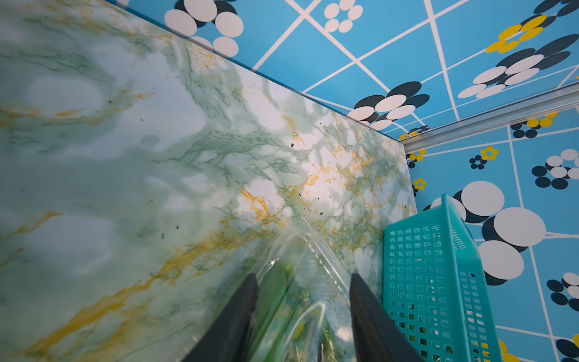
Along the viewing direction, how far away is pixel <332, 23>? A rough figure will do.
The camera is separated from pixel <332, 23> by 8 inches.

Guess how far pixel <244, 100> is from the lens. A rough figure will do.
From the viewpoint of this photo, pixel <244, 100> is 8 inches away.

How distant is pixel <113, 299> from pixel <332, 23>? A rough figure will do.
Between pixel <332, 23> and pixel <113, 299>, the distance is 10 inches.

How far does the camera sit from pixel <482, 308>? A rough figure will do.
Pixel <482, 308> sits 15 inches from the camera.

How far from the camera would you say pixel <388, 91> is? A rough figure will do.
Pixel <388, 91> sits 13 inches from the camera.

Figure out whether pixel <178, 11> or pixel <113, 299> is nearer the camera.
Depth-wise, of pixel <113, 299> and pixel <178, 11>, the nearer is pixel <113, 299>.

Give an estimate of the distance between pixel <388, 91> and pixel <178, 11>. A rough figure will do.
In the real scene, pixel <388, 91> and pixel <178, 11> are separated by 12 inches, point to point.

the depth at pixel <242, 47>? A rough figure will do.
Relative to the camera, pixel <242, 47> sits at a depth of 8 inches.

